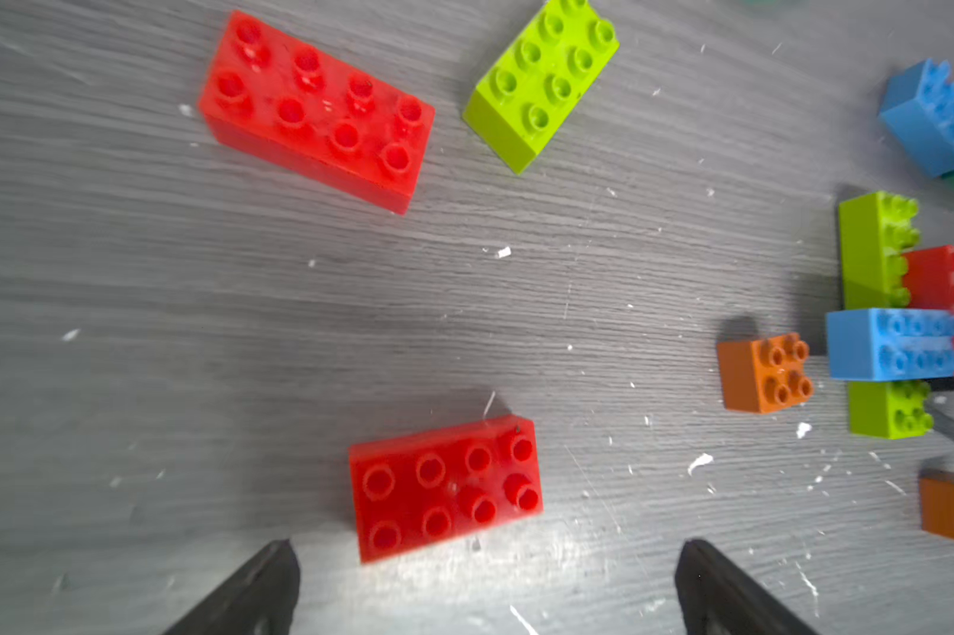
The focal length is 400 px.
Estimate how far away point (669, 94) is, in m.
0.194
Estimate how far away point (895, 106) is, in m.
0.244
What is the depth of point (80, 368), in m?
0.113
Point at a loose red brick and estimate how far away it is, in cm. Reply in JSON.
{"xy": [446, 488], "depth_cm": 12.7}
